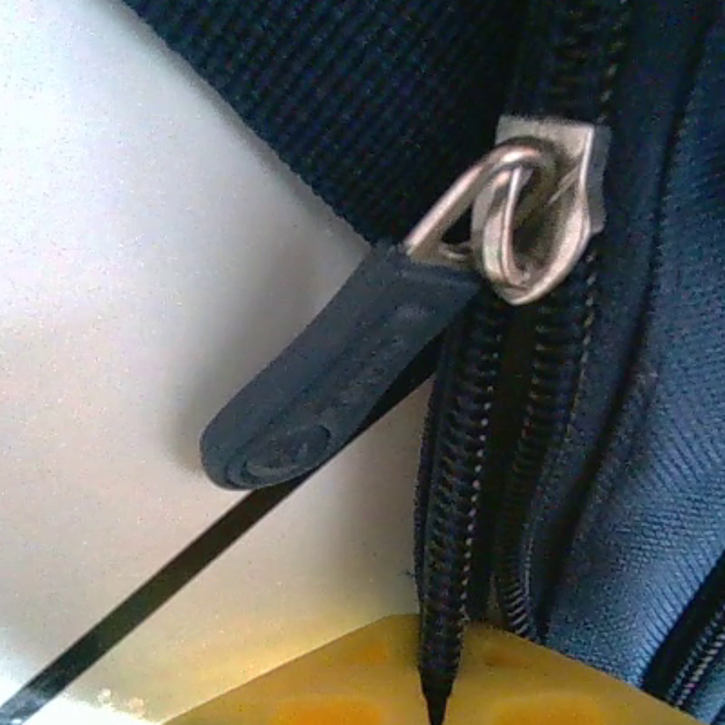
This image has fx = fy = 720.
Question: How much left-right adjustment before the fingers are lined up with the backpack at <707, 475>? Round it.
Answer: 3cm to the right, approximately.

